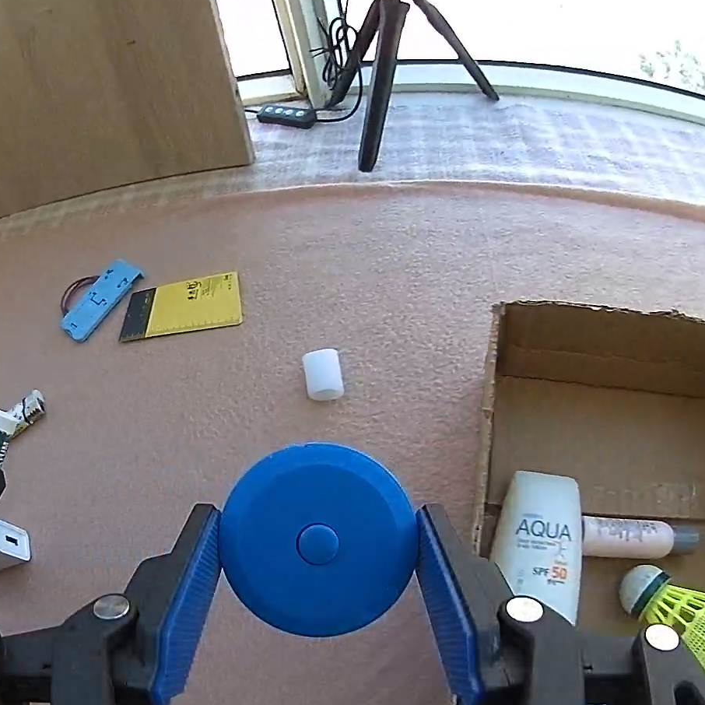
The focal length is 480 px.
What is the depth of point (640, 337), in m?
0.21
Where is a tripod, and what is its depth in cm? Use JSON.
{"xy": [384, 19], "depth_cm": 30.1}
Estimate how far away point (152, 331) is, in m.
0.34
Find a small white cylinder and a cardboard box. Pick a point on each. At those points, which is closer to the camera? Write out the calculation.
Small white cylinder: pixel (324, 380), depth ≈ 27.8 cm
Cardboard box: pixel (661, 412), depth ≈ 23.0 cm
Comparison: 23.0 < 27.8
Closer to the camera: cardboard box
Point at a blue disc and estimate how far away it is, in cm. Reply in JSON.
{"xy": [315, 527], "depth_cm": 10.1}
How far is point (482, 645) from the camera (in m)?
0.07
